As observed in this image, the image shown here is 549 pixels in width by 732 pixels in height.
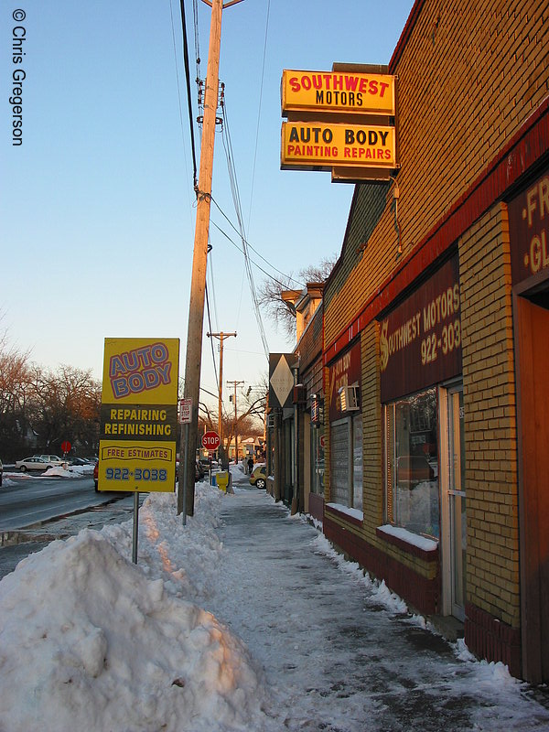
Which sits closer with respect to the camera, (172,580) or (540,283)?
(540,283)

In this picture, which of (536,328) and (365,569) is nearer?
(536,328)

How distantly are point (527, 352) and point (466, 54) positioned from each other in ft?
9.56

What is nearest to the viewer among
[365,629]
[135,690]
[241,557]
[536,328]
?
[135,690]

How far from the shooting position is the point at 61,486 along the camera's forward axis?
114ft

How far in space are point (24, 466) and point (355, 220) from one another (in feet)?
159

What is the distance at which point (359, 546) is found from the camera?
31.8 feet

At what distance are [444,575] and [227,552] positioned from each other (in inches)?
224

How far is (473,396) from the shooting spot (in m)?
5.44

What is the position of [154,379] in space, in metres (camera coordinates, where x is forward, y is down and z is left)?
(7.42, 0.15, 1.33)

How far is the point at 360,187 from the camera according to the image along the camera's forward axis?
34.6ft

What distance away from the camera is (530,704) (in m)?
4.15

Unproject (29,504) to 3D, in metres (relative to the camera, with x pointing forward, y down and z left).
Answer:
(22.00, 4.56, 8.04)

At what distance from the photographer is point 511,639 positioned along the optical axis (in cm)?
454

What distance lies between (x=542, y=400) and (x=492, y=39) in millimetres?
2882

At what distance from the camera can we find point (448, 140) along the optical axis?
20.7 ft

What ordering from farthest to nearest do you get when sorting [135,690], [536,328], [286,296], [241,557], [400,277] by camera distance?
[286,296] > [241,557] > [400,277] > [536,328] > [135,690]

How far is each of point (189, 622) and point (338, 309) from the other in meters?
9.05

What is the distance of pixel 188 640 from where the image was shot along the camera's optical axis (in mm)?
4457

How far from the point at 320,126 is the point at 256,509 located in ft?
51.6

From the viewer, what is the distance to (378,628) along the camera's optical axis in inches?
253

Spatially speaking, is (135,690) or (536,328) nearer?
(135,690)

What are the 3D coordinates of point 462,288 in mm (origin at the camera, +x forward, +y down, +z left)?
(5754, -664, -1616)
